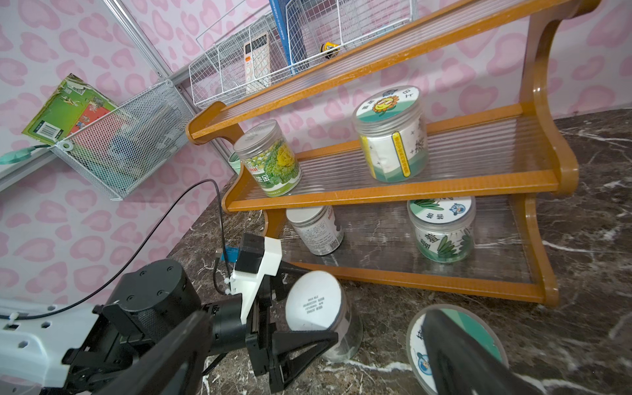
my fingertips and the fruit-lid jar @ (389, 122), less than 40 cm apart?
Answer: Yes
